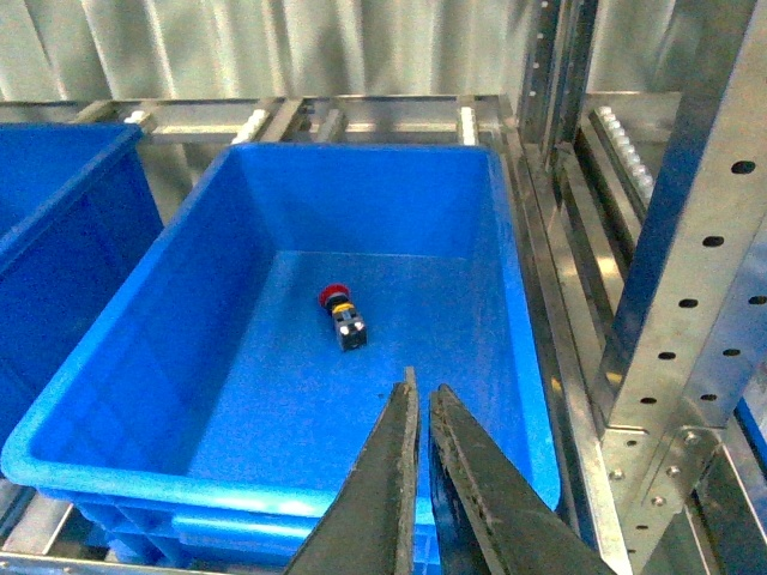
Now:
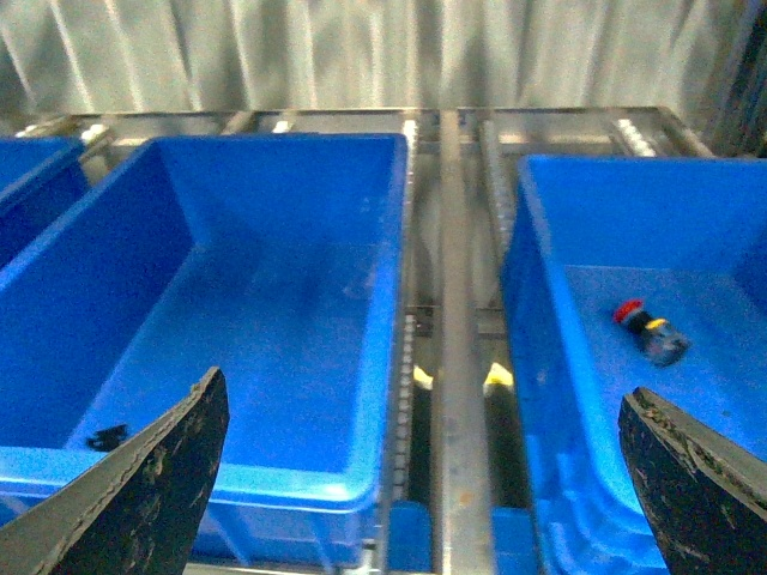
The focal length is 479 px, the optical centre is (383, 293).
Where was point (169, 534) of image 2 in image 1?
on the gripper
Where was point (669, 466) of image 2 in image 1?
on the gripper
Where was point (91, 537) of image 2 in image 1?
on the gripper
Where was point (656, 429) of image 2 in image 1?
on the gripper
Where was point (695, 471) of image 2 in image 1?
on the gripper
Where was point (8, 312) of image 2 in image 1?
out of view
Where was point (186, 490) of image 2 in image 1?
on the gripper
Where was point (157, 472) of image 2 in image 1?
on the gripper
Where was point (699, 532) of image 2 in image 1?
on the gripper
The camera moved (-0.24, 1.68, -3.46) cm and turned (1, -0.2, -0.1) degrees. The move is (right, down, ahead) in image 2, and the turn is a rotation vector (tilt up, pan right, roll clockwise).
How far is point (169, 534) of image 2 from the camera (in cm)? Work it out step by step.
Same point in image 1: it moves with the camera, so can't triangulate
Depth by eye ≈ 7.8 cm
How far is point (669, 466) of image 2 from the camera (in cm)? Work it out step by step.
Same point in image 1: it moves with the camera, so can't triangulate
Depth by eye ≈ 8.1 cm
